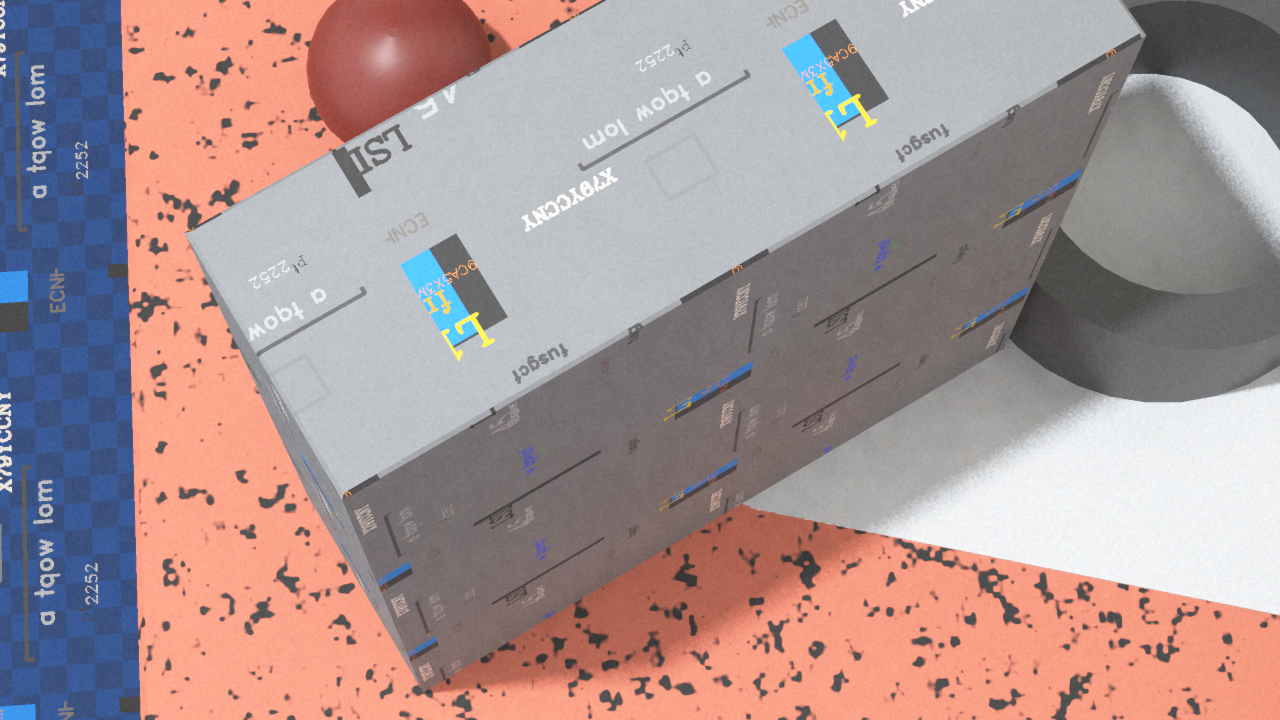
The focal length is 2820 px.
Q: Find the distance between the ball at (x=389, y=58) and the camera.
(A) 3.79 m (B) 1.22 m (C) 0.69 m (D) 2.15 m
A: C
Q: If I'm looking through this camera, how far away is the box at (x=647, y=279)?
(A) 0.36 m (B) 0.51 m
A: B
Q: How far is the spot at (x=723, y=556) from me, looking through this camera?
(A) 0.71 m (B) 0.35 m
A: A
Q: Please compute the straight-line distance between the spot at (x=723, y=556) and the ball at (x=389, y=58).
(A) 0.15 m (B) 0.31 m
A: A
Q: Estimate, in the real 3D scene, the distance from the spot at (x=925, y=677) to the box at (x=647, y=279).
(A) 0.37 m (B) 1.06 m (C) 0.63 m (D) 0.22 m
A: D
